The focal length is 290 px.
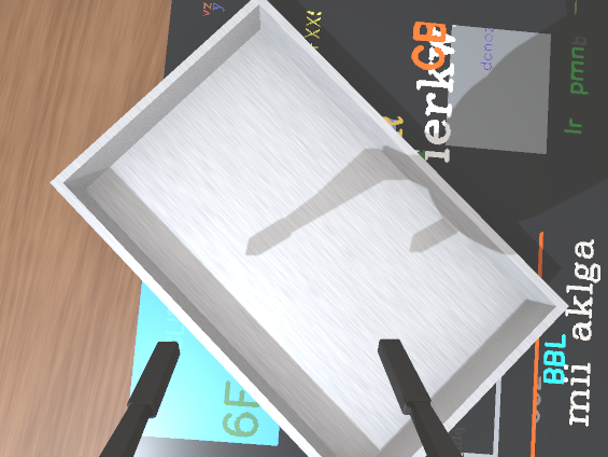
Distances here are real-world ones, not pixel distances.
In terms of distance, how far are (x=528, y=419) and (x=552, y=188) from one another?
14.2cm

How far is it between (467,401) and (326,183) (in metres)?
0.140

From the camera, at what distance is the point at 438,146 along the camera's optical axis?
0.190 m

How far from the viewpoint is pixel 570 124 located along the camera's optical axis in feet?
0.658

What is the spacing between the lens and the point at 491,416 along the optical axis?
181 mm

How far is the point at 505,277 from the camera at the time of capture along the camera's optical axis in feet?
0.607

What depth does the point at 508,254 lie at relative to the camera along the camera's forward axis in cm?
16.7

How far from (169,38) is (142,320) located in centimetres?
17.5

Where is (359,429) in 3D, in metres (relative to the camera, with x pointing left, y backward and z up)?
(-0.031, -0.169, -0.117)

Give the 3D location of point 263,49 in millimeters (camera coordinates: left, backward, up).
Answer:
(27, -180, 111)

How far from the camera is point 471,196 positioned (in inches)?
7.49

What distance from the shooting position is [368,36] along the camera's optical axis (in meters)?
0.191

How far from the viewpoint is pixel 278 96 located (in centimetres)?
17.9

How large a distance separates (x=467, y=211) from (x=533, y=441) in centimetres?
14.5
